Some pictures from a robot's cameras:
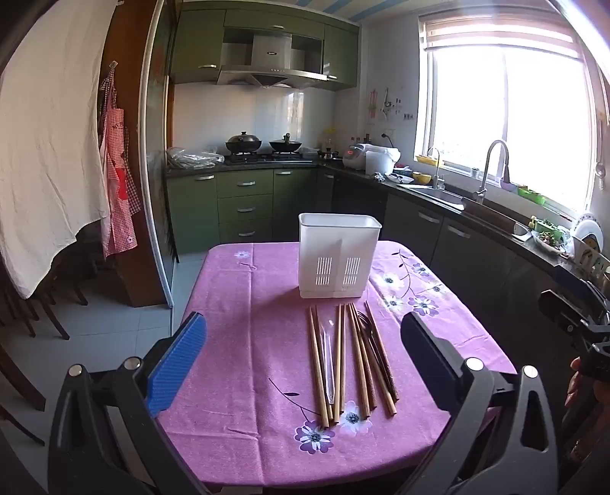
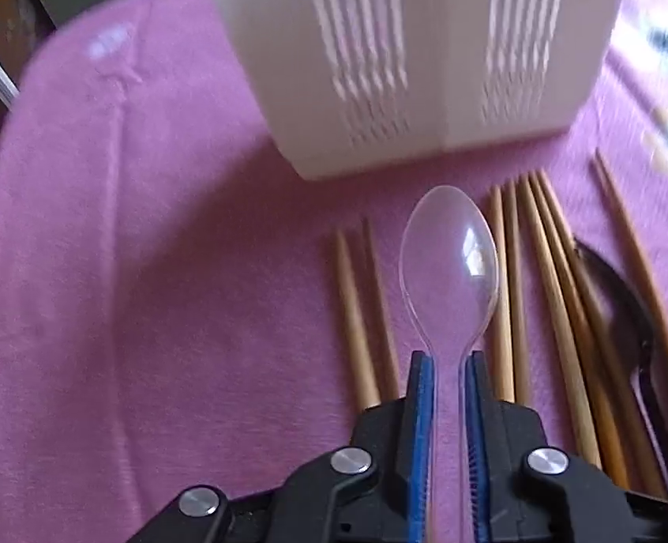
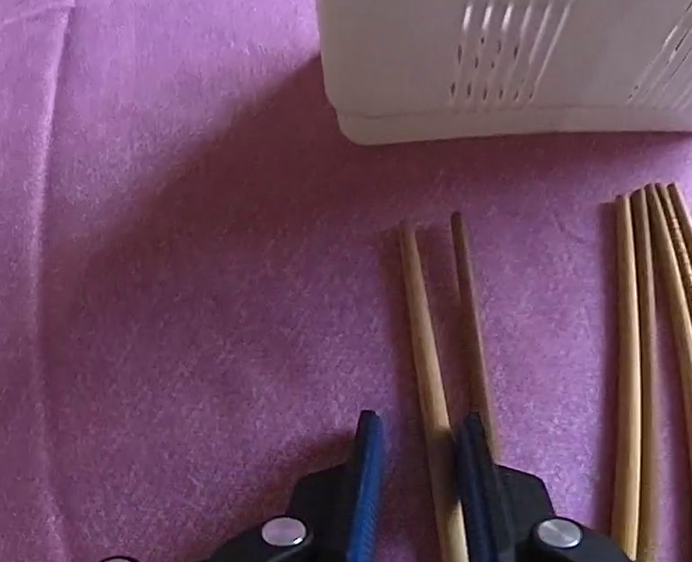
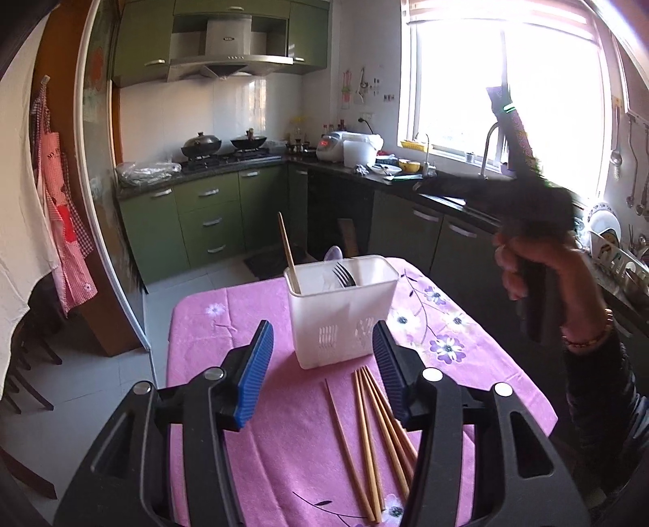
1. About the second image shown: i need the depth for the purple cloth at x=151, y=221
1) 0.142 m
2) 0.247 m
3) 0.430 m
2)
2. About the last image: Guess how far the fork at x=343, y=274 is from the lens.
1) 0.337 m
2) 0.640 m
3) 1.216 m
1)
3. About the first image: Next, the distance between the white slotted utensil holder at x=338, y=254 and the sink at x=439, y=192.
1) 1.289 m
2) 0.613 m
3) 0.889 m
1)
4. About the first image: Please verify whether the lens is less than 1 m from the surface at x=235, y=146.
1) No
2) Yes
1)
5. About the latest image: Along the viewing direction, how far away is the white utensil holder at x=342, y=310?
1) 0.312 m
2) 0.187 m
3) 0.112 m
1)
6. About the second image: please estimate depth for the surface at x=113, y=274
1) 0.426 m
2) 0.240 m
2)
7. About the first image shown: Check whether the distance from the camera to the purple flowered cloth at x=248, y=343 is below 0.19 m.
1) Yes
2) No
2)
